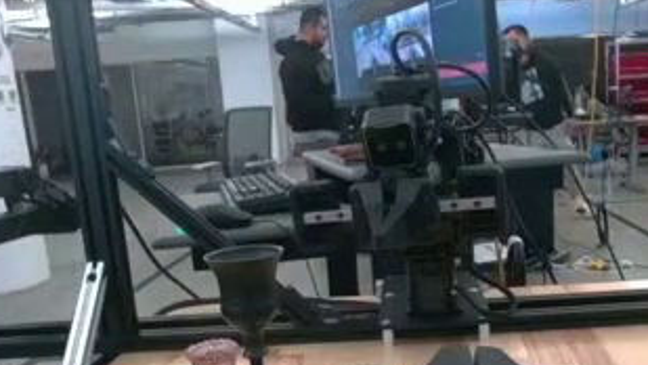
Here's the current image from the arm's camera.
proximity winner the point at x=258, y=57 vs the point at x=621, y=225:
point at x=621, y=225
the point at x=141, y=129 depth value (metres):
4.71
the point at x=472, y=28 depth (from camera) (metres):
1.03
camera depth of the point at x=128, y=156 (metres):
0.77
